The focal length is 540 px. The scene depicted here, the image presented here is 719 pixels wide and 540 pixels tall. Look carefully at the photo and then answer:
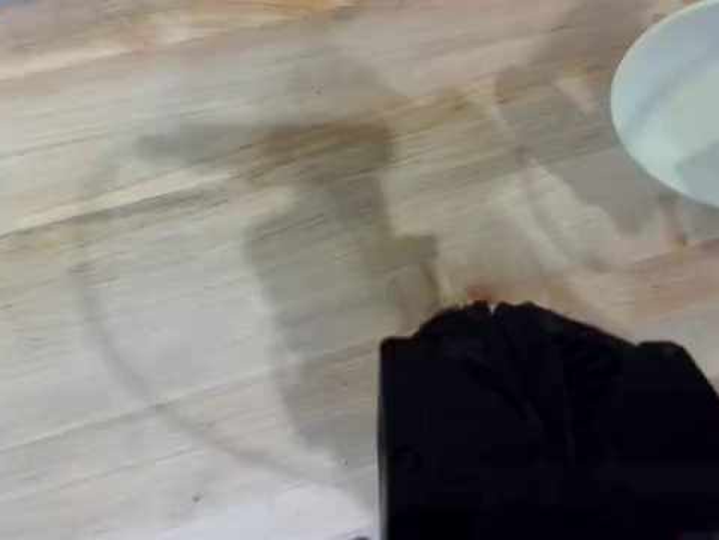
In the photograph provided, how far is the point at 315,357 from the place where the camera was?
393 mm

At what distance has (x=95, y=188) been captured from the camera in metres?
0.360

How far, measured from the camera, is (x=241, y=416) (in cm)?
39.0

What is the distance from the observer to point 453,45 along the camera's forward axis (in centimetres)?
38.5

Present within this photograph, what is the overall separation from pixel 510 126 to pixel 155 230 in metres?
0.260

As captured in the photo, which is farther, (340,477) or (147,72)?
(340,477)

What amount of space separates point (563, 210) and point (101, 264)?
1.086 feet

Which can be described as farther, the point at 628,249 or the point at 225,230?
the point at 628,249

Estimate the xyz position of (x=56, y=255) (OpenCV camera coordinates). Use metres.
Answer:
(-0.199, -0.009, 0.361)

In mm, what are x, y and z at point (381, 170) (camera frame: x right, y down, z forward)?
(15, -70, 386)

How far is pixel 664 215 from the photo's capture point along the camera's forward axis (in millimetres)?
421

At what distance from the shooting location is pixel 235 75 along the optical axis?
0.366 m

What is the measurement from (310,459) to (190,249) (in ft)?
0.571

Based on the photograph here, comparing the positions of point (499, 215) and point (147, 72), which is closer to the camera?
point (147, 72)

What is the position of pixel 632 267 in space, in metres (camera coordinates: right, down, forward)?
(0.213, -0.002, 0.421)

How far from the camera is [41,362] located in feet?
1.204

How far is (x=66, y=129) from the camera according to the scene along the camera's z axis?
1.162 feet

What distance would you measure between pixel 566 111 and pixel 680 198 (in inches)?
4.57

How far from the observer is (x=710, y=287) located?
43.2 cm

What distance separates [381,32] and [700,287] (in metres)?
0.317

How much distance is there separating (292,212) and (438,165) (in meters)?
0.109
